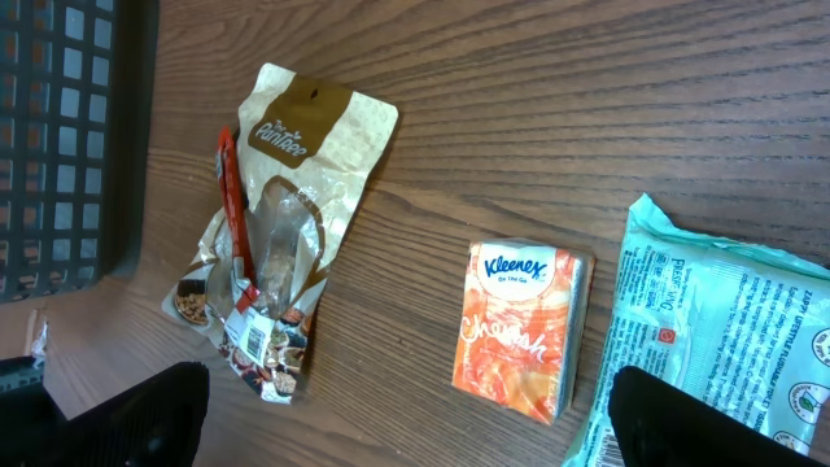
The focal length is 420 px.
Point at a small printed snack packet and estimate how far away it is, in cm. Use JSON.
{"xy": [253, 344], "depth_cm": 29.3}
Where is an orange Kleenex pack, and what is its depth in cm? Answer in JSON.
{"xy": [520, 323], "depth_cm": 18.3}
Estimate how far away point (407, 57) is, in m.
0.253
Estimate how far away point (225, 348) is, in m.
0.319
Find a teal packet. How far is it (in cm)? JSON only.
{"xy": [726, 323], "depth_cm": 14.0}
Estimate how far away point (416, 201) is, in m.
0.249
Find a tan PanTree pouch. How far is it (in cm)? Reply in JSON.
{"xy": [305, 143], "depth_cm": 28.0}
